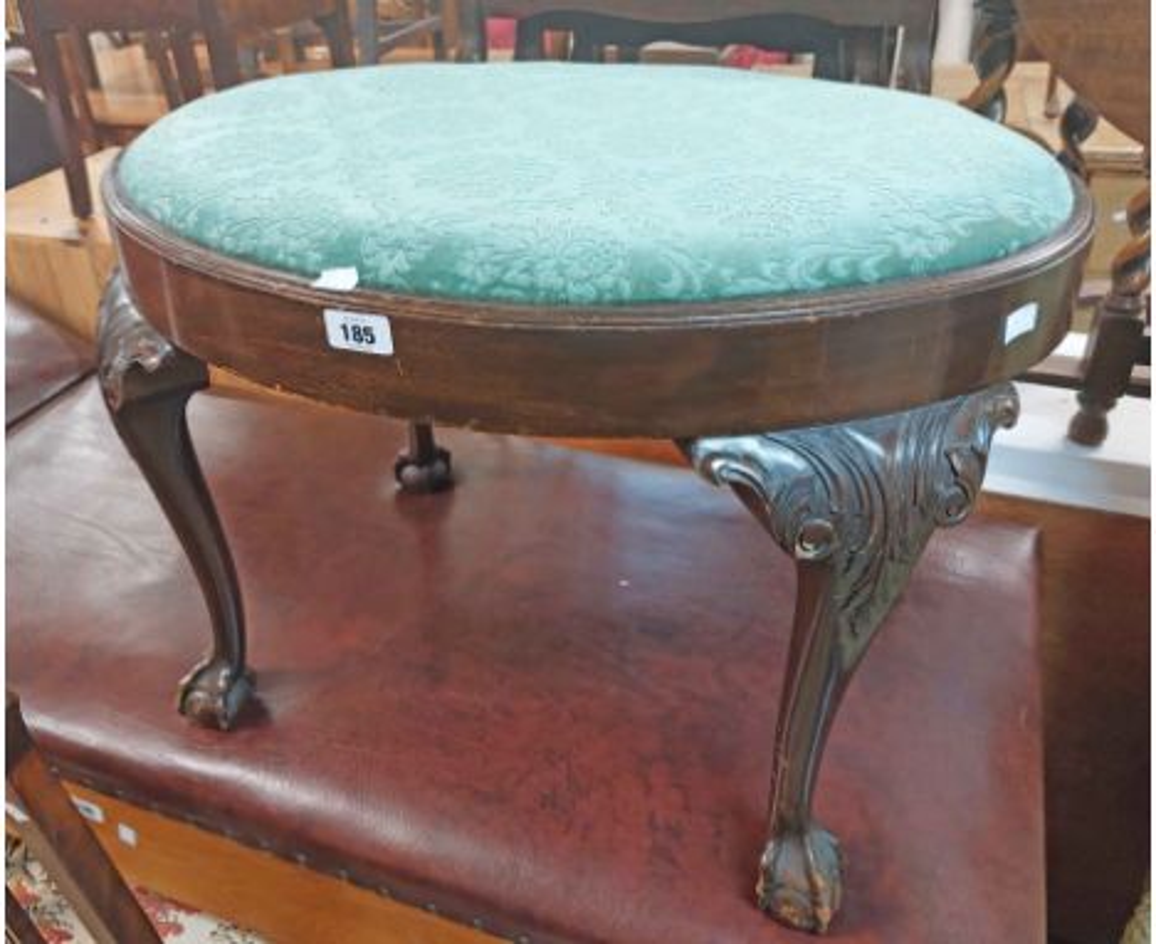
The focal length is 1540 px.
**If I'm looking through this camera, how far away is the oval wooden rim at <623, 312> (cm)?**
90 centimetres.

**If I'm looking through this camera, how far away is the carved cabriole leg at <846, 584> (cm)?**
101 centimetres.

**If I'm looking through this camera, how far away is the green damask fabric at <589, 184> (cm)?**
98 centimetres.

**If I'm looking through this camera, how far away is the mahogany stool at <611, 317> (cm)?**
90 centimetres.

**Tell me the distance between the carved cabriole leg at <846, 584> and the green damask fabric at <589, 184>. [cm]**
31 centimetres.

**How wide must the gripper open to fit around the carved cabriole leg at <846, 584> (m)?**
0.16 metres.

